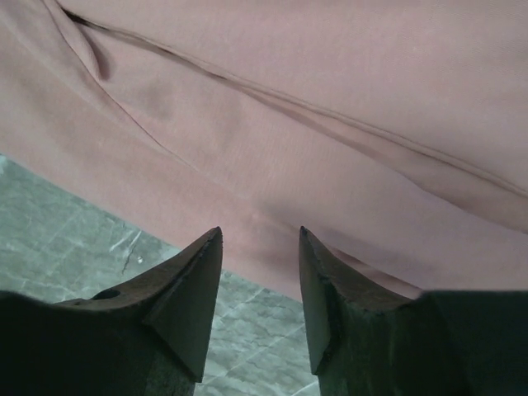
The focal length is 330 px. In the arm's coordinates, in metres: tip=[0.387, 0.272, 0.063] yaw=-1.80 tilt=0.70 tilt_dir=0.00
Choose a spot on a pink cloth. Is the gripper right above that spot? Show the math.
Pink cloth: at (365, 123)
Where the gripper would land: (276, 212)
Offset right in the image: about 0.049 m
Offset up in the image: about 0.051 m
Image right, in the arm's axes = (cos(yaw), sin(yaw)) = (cos(-1.80), sin(-1.80)) = (-0.227, -0.974)
Image up, in the arm's axes = (-sin(yaw), cos(yaw)) = (0.974, -0.227)
Move = offset right * image right + offset up * image up = 0.049 * (-0.227, -0.974) + 0.051 * (0.974, -0.227) = (0.039, -0.059) m
New position = tip + move = (0.387, 0.272) + (0.039, -0.059) = (0.426, 0.213) m
Length of the move = sqrt(0.039^2 + (-0.059)^2) = 0.071 m
Lined up (within 0.02 m)? 0.071 >= 0.02, so no
